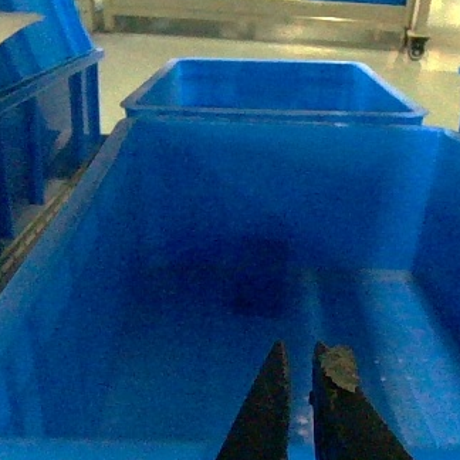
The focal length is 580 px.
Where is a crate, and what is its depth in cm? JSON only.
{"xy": [193, 87], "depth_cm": 95.6}
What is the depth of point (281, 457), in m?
0.071
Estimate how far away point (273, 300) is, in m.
0.542
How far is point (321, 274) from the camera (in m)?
0.587
